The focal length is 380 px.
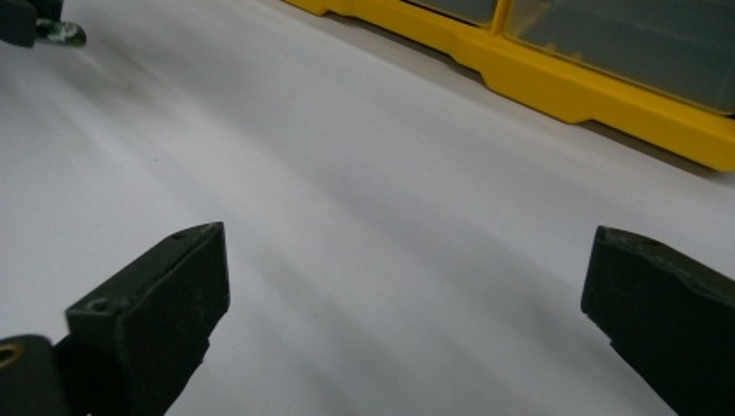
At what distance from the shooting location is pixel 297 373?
0.121m

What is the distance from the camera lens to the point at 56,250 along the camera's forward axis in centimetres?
15.1

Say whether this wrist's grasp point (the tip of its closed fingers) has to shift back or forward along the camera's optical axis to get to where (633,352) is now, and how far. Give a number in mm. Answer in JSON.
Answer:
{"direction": "back", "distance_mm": 37}

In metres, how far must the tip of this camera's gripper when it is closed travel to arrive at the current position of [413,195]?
0.060

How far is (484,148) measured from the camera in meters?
0.188

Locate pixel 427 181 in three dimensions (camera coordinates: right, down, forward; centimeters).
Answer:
(2.8, -1.3, 17.5)

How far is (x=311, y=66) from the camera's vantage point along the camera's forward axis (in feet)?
0.771

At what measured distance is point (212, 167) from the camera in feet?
0.591

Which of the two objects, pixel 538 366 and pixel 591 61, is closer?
pixel 538 366

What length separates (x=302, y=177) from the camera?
176mm

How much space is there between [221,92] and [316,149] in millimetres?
77

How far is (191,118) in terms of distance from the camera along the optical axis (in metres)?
0.203

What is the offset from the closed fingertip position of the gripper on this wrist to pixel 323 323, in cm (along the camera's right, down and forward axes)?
(-2.4, 3.4, 1.9)

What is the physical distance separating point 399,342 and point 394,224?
1.96 inches

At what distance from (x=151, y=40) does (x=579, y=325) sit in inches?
11.82

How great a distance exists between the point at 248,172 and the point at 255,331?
0.079 metres

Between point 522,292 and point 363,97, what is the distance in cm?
13.4

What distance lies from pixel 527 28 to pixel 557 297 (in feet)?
0.466

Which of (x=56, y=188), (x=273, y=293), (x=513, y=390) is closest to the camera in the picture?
(x=513, y=390)

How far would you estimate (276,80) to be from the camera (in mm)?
226

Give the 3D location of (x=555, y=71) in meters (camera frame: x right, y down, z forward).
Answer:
(0.095, -0.068, 0.188)

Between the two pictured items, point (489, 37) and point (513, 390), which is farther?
point (489, 37)

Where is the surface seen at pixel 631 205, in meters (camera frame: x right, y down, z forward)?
(0.117, -0.001, 0.165)

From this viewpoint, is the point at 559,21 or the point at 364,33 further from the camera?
the point at 364,33

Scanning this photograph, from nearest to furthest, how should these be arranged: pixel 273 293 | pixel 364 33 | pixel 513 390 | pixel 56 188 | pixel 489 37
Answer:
pixel 513 390 → pixel 273 293 → pixel 56 188 → pixel 489 37 → pixel 364 33

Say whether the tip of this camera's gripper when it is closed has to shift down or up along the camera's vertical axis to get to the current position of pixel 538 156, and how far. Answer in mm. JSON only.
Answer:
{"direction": "up", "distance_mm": 32}

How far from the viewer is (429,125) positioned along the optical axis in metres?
0.199
